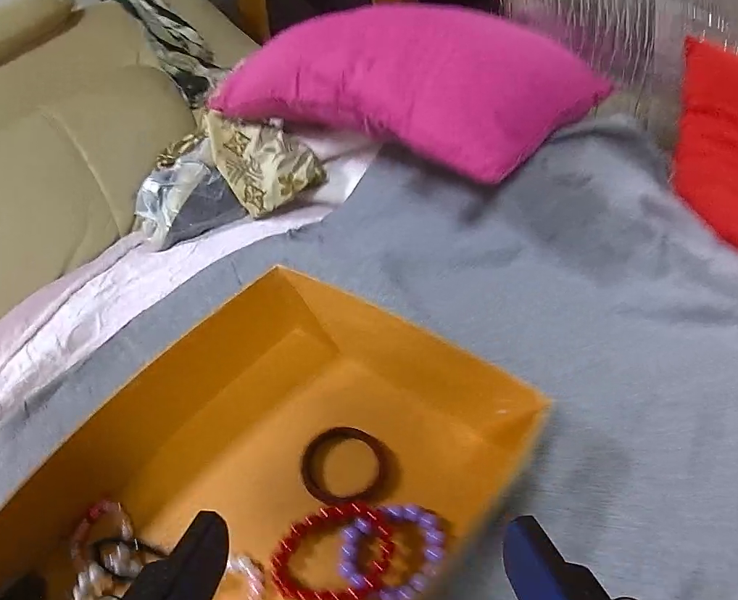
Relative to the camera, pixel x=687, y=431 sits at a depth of 242 mm.
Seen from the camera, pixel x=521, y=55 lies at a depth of 420 mm.
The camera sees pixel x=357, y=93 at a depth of 393 mm.
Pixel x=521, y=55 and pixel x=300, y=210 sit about 330 mm from each other.
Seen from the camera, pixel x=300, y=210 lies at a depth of 565 mm.
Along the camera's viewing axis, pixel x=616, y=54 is 662 mm out.
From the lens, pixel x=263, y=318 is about 310 mm away.
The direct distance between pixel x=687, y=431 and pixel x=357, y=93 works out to 390 mm.
